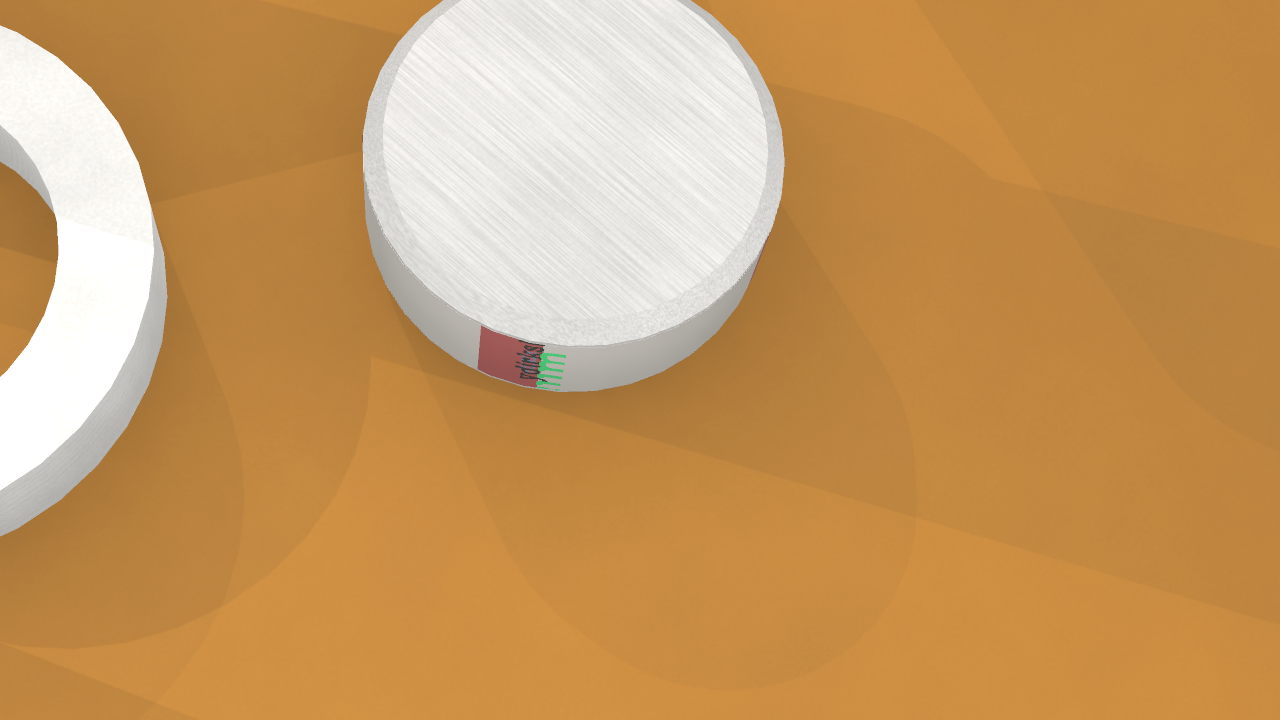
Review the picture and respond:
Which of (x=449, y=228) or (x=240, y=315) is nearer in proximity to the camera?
(x=449, y=228)

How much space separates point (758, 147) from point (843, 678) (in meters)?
0.108

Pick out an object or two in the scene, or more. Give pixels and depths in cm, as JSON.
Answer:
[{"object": "can", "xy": [570, 184], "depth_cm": 41.5}]

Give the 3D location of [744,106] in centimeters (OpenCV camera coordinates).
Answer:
(2.1, -5.1, 42.5)

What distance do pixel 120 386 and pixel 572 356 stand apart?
88mm

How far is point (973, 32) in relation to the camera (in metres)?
0.477

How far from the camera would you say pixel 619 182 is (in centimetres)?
41.6

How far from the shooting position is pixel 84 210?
41.4 centimetres

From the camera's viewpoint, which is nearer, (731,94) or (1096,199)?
(731,94)

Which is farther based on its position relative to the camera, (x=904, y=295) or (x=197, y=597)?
(x=904, y=295)

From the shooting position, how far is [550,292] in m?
0.406

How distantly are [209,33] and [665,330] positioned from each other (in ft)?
0.417

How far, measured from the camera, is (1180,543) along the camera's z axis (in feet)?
1.440

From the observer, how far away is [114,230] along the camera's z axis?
1.357 feet

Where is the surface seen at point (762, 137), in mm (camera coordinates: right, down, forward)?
(25, -45, 423)

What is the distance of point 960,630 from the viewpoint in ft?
1.403

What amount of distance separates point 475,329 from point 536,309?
14 mm

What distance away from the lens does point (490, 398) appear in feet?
1.426
